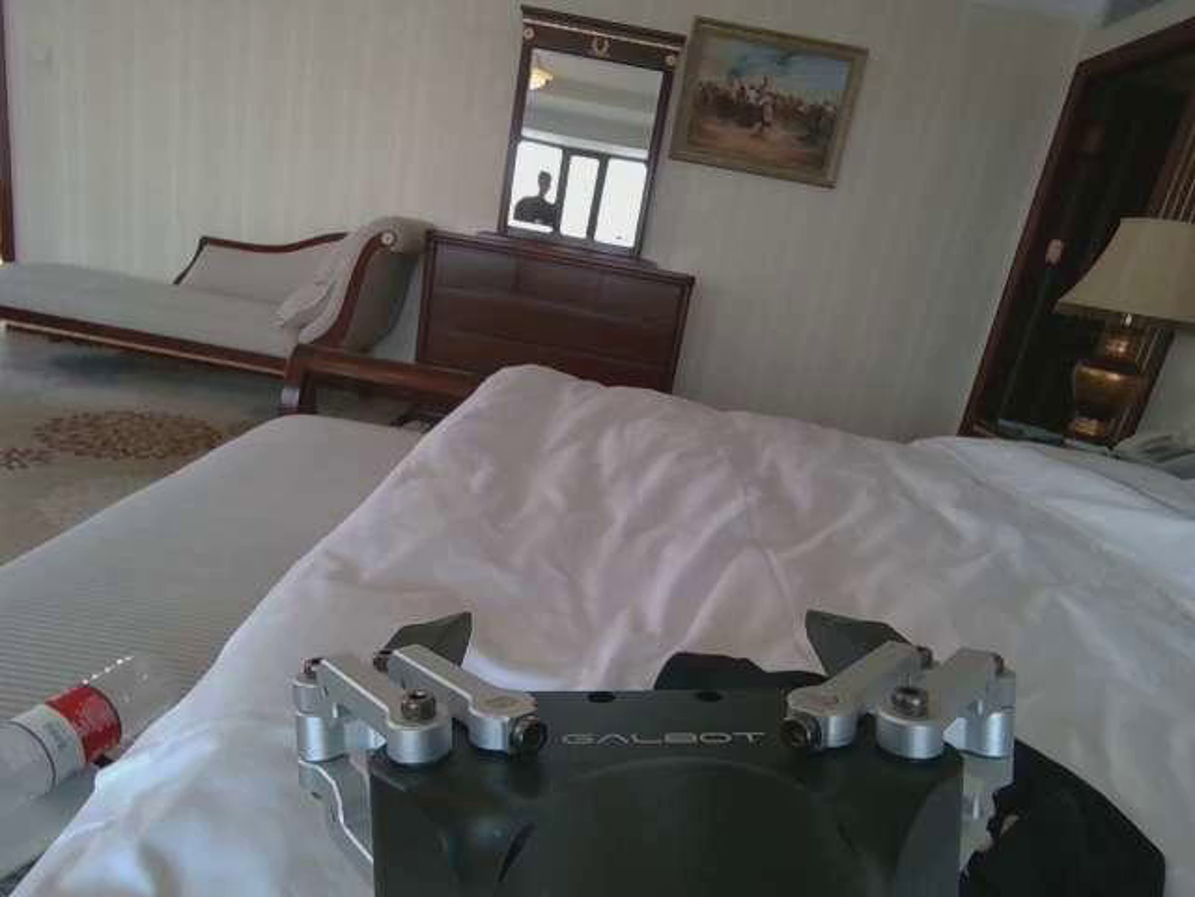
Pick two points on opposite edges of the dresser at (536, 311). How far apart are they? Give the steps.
Real span ≈ 111.1 cm
Endpoints: (423, 295), (682, 332)
Apparent span = √((682 − 423)² + (332 − 295)²) = 262 px
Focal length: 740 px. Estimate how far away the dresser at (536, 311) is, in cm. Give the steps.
Depth = focal length × real span / apparent span = 740 × 111.1 / 262 = 313.8 cm
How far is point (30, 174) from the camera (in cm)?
342.3
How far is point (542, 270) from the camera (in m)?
3.09
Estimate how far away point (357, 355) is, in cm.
176.8
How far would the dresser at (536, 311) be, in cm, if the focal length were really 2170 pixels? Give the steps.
Depth = focal length × real span / apparent span = 2170 × 111.1 / 262 = 920.2 cm
